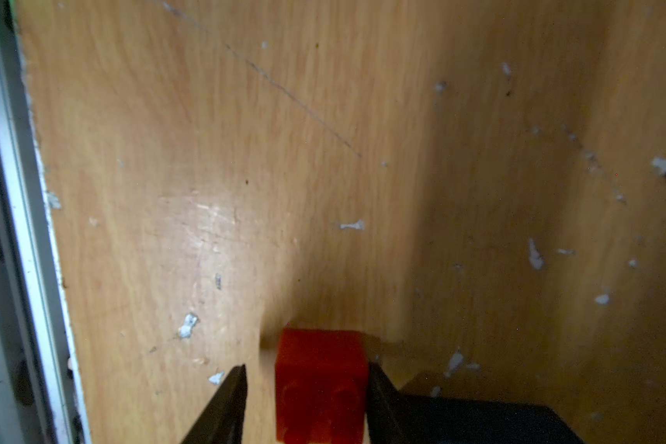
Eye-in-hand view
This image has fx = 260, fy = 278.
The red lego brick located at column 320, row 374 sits 1 centimeter from the gripper's fingertips.
